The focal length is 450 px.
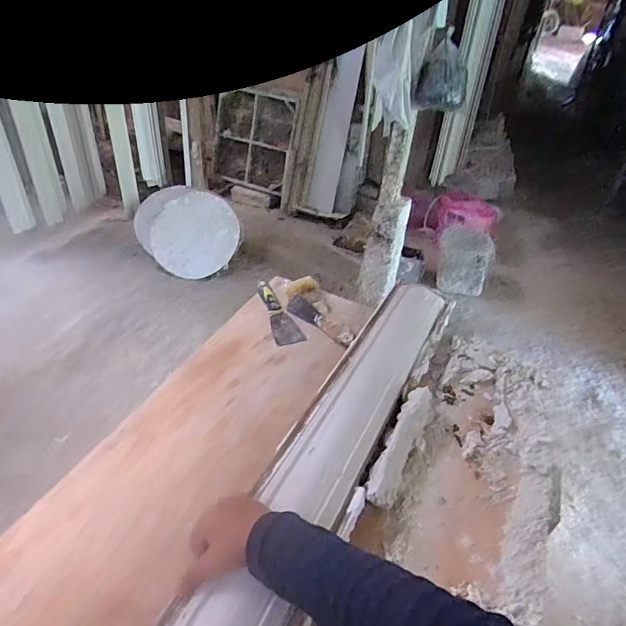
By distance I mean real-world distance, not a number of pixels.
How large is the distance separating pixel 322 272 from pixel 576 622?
69.47 inches

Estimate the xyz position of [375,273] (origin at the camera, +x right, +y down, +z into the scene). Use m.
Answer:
(0.301, -0.189, 2.164)

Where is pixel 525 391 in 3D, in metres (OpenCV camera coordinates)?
(0.376, 0.138, 0.796)

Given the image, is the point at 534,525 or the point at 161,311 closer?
the point at 534,525

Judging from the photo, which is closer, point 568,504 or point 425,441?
point 425,441

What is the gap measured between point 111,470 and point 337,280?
76.58 inches

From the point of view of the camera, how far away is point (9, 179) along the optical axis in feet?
7.869

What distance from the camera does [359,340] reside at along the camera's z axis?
80.7cm

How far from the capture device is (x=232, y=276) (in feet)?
8.160

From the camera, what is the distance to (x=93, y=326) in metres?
2.096

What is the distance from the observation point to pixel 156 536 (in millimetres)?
553

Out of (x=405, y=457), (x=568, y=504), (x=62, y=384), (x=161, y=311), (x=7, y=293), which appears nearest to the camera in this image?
(x=405, y=457)

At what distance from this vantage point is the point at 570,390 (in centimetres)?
206.2

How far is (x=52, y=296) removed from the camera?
236.5cm

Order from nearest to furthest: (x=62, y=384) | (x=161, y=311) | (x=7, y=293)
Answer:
1. (x=62, y=384)
2. (x=161, y=311)
3. (x=7, y=293)

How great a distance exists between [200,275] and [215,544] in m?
2.049

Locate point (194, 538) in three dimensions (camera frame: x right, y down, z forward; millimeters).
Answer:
(-133, 252, 504)

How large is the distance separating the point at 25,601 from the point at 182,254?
214.9 cm

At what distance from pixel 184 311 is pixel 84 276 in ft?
2.556

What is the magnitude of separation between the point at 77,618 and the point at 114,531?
9.6 cm

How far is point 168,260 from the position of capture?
2.542 meters

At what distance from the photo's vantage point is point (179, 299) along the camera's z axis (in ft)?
7.333

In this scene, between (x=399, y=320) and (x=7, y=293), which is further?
(x=7, y=293)
